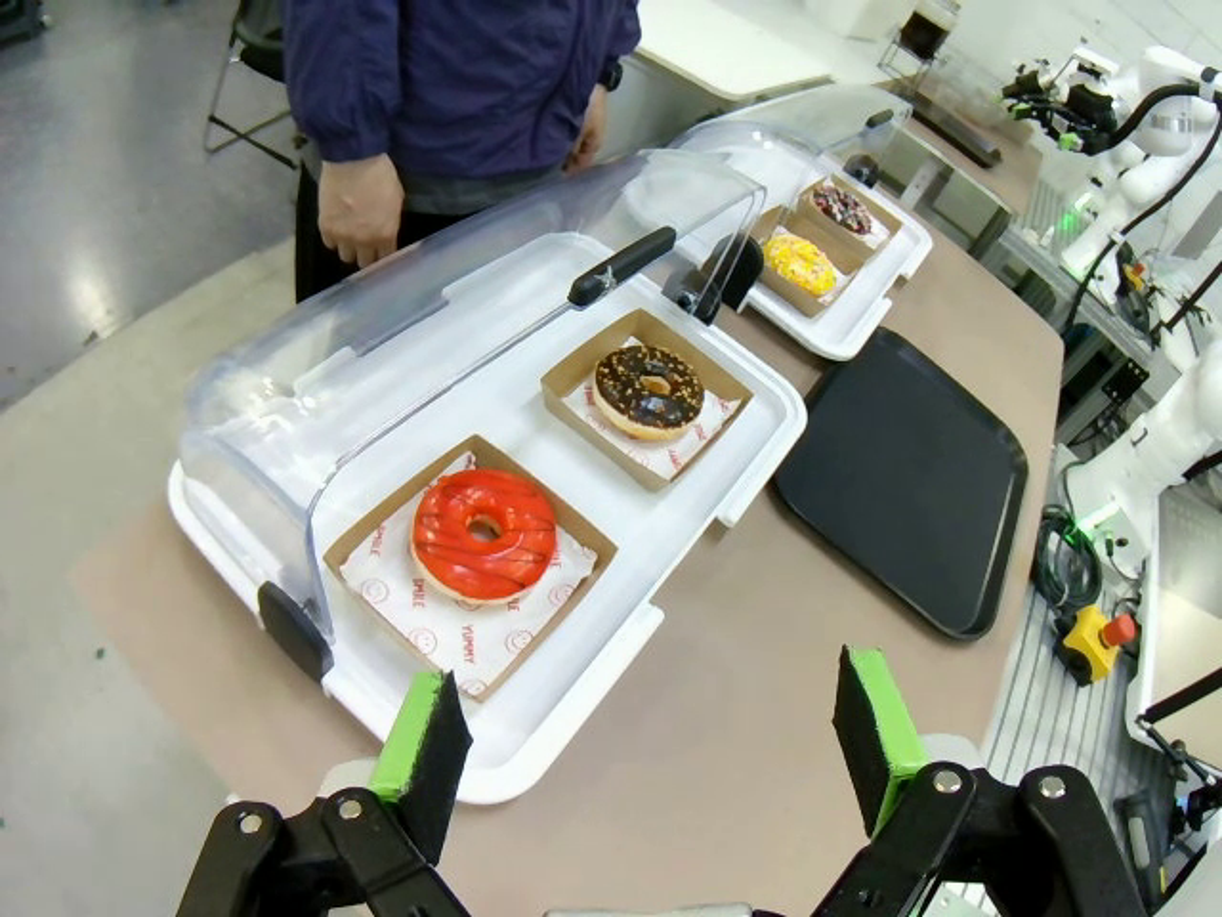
(1) Looking from the camera, where would a wedge on the red donut at (485, 524) stop it from drifting sideways into the yellow donut at (791, 256), left or right?
Solution: Right
(2) From the camera's view, which of left or right makes the statement 'the red donut at (485, 524) lies to the ___ of the yellow donut at (791, 256)' untrue?
Solution: Right
(3) If the robot must leave behind whichever item appears nearer the bottom of the photo, which of the yellow donut at (791, 256) or the red donut at (485, 524) does it take?
Solution: The yellow donut
